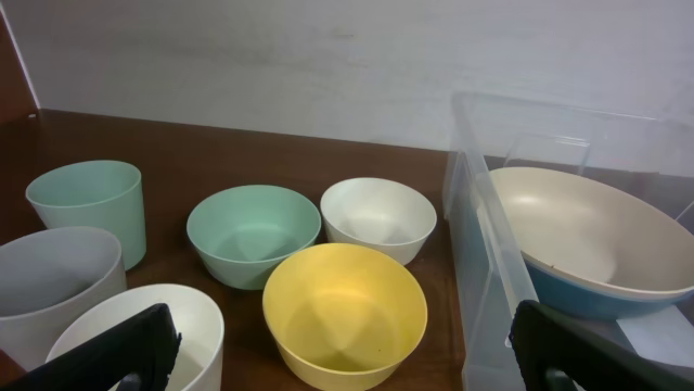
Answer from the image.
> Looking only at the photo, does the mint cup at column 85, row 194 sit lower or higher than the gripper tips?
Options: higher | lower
higher
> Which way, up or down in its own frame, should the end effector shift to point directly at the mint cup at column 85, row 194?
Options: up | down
down
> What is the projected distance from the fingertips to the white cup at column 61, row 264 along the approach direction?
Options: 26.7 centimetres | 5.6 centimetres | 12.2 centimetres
12.2 centimetres
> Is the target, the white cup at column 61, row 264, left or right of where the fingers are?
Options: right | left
left
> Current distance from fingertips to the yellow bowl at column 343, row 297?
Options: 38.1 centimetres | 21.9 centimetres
21.9 centimetres
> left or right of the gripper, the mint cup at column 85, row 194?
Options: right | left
left
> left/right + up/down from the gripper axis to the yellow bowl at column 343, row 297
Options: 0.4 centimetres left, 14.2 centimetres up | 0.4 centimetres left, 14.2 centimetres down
0.4 centimetres left, 14.2 centimetres down
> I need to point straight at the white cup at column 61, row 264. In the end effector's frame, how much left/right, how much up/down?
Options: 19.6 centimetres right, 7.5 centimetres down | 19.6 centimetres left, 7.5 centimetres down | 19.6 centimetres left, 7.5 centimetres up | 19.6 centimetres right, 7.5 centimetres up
19.6 centimetres left, 7.5 centimetres down
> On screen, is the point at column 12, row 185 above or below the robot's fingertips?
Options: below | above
above
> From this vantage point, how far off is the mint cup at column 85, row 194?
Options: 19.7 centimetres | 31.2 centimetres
31.2 centimetres
